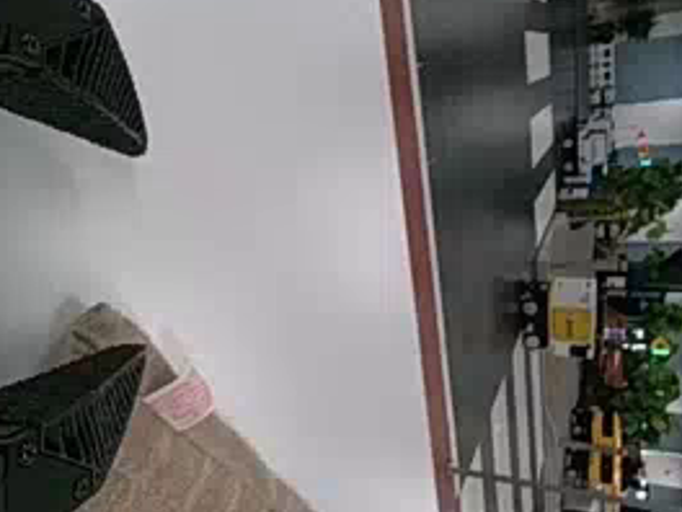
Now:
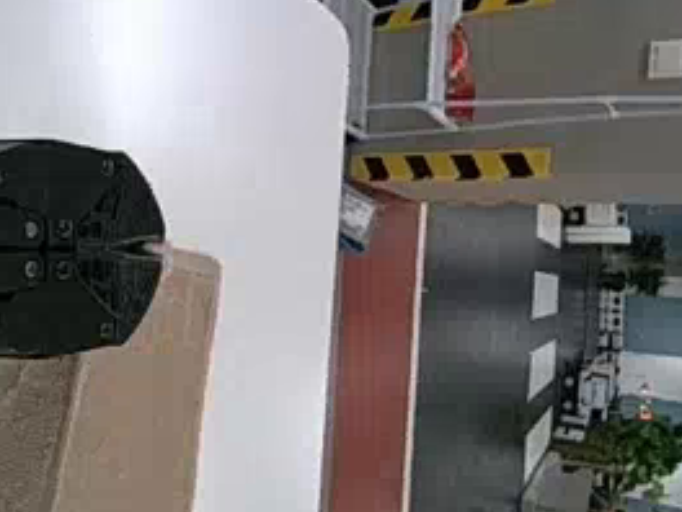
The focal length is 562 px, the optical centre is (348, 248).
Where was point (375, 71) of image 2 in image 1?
out of view
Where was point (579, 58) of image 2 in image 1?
out of view
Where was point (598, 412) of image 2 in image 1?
[598, 167]
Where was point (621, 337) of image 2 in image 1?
[613, 91]
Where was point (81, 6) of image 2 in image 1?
out of view
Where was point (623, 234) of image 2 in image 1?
out of view
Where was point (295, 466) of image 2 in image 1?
[379, 208]
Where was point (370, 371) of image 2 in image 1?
hidden
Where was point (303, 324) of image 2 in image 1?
out of view
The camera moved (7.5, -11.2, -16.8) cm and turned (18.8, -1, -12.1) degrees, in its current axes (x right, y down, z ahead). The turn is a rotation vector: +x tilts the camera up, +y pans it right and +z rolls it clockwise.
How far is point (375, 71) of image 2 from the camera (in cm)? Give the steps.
Same point in image 1: out of view, so can't triangulate
Estimated depth ≈ 230.0 cm
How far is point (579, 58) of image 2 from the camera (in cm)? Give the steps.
Same point in image 1: out of view, so can't triangulate
Estimated depth ≈ 194.0 cm
